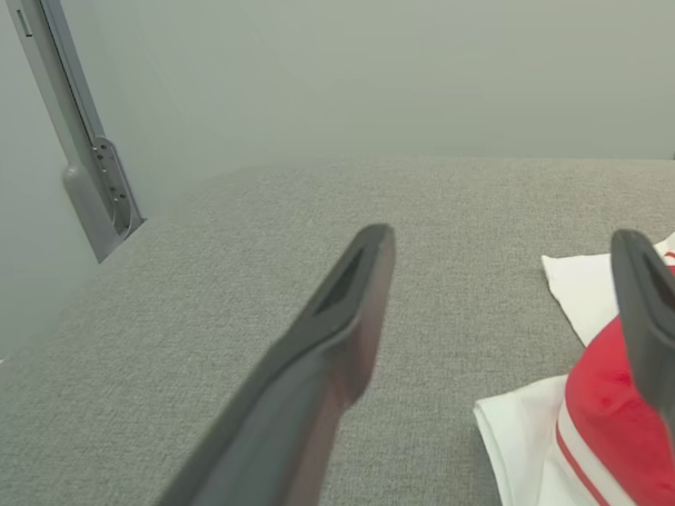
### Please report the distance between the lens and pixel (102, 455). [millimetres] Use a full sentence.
The range from the camera to pixel (102, 455) is 302 millimeters.

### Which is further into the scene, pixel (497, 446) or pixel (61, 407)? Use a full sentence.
In this photo, of pixel (497, 446) and pixel (61, 407), the more distant one is pixel (61, 407).

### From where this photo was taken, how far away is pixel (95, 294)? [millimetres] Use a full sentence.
As far as I can tell, pixel (95, 294) is 439 millimeters from the camera.

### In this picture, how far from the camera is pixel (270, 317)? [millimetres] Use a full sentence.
The camera is separated from pixel (270, 317) by 357 millimeters.

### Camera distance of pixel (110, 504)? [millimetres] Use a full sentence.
As far as I can tell, pixel (110, 504) is 278 millimeters from the camera.

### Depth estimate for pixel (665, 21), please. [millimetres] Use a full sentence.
Pixel (665, 21) lies at roughly 685 millimeters from the camera.

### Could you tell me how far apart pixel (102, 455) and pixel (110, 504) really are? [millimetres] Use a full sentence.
Taking depth into account, pixel (102, 455) and pixel (110, 504) are 30 millimeters apart.

